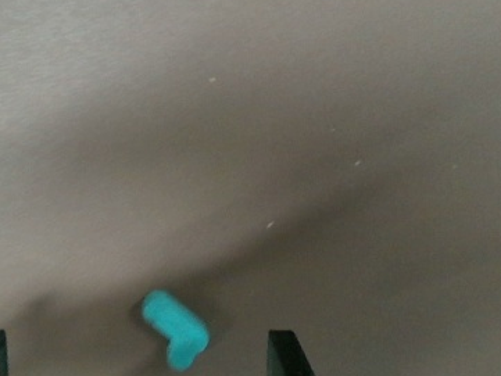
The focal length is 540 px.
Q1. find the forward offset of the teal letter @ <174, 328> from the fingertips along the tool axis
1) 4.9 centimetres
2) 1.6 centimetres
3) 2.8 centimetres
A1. 2

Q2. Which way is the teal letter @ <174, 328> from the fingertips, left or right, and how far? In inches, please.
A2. Right by 0.4 inches

